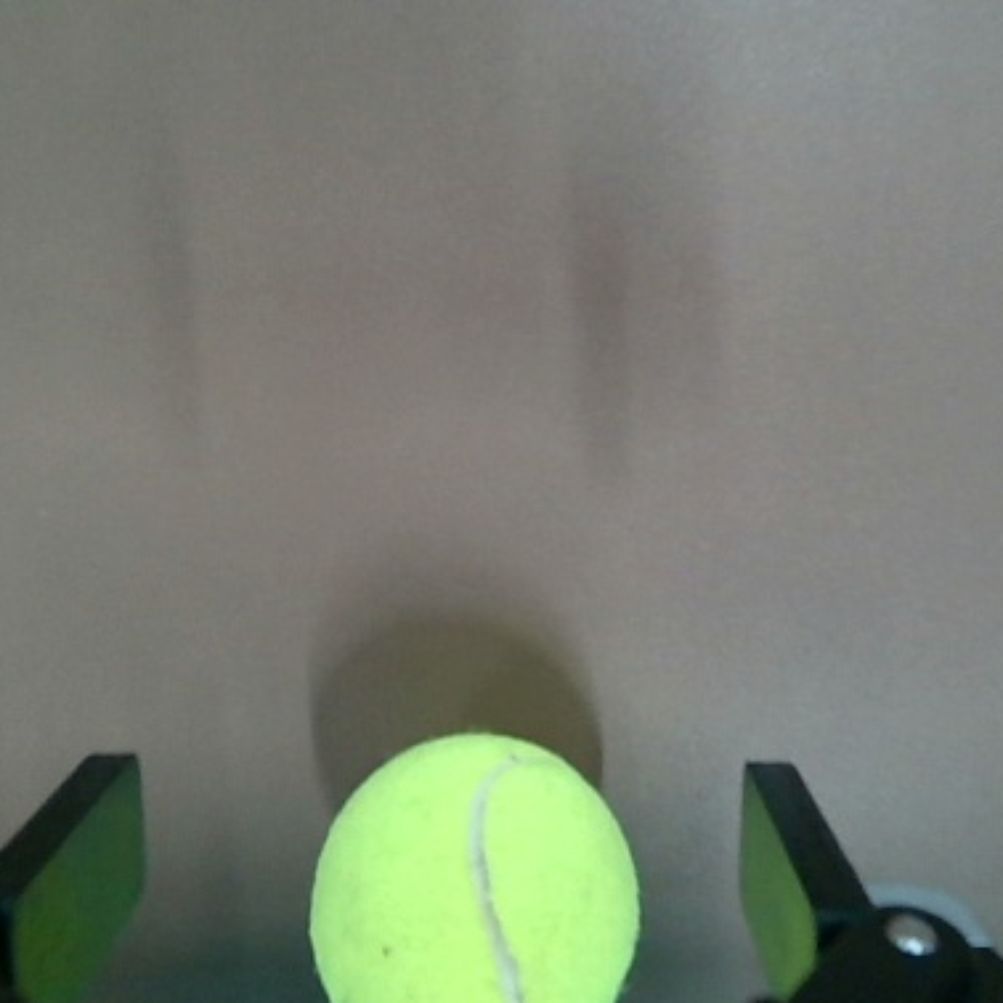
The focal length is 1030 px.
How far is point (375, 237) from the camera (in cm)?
22.5
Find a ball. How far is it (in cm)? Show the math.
Pixel: (473, 892)
Opposite edges: (314, 887), (638, 887)
Size in the image = 638 - 314 = 324 px
True size ≈ 6.1 cm
Distance = focal length × true size / size in the image = 1030 × 6.1 / 324 = 19.4 cm
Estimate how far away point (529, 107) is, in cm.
21.9
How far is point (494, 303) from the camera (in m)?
0.22
